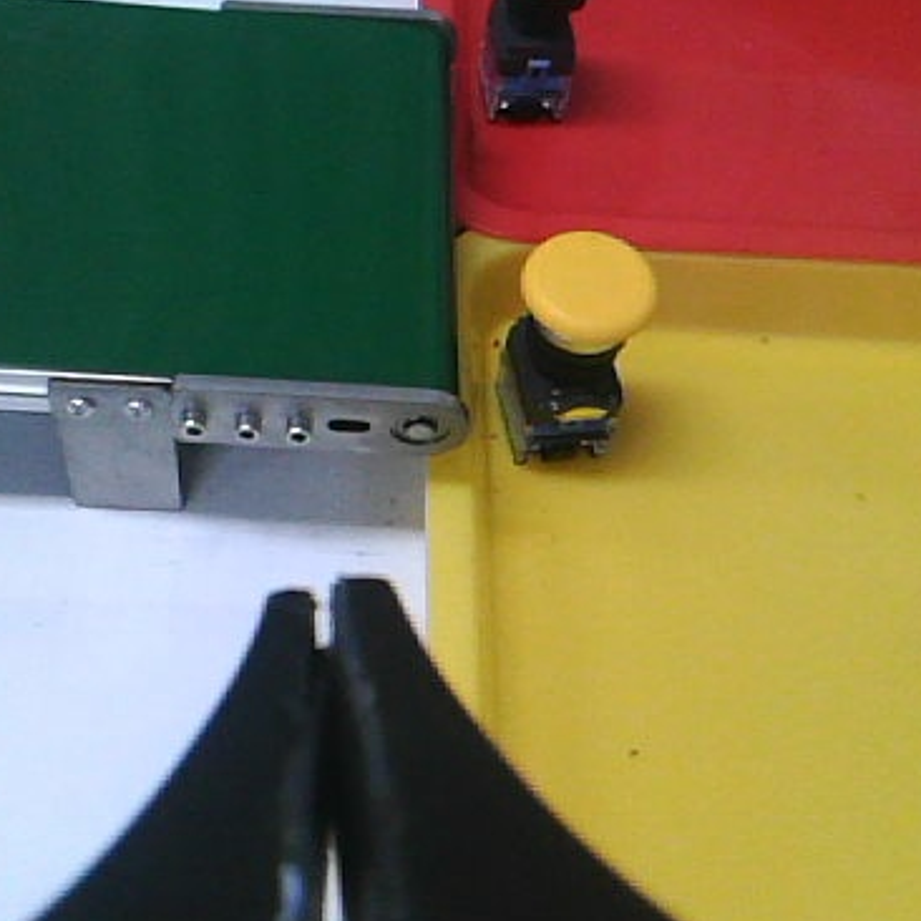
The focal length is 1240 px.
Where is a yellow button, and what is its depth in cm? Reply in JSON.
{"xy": [590, 290], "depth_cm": 34.4}
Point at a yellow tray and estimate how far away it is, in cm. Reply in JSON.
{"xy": [801, 647], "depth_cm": 36.3}
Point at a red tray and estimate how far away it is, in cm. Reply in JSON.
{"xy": [859, 33], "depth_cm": 52.3}
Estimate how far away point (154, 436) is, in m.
0.349
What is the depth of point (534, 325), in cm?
36.4
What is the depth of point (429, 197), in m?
0.373
